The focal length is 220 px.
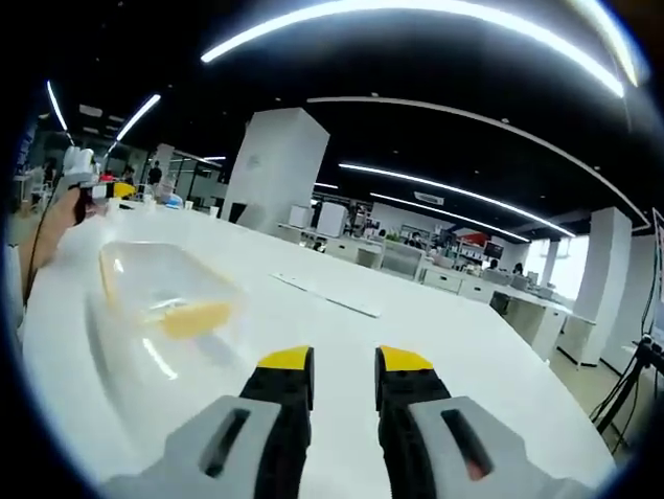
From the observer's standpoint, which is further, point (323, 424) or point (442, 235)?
point (442, 235)

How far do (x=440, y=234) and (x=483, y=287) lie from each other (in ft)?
8.987

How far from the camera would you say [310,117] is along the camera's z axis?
125.75 inches

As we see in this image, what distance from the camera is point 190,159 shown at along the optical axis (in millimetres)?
4502

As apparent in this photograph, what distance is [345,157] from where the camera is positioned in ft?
15.389

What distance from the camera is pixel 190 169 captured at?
4548 millimetres

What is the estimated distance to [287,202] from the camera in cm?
342.6

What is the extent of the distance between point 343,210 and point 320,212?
30.9 centimetres

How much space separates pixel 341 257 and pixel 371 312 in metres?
2.129

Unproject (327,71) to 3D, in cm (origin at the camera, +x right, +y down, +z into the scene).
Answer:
(-8.8, -217.0, 203.5)

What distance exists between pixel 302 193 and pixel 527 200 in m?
4.517

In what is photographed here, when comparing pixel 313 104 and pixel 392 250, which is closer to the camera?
pixel 392 250

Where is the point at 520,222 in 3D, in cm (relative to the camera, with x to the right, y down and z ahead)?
(453.5, -68.8, 385.2)

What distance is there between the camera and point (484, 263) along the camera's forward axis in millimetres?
4122

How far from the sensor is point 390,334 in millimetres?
368

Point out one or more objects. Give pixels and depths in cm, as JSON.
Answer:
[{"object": "flat white strip", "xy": [327, 296], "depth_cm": 49.7}]

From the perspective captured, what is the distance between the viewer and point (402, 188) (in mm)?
4636

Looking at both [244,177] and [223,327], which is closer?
[223,327]
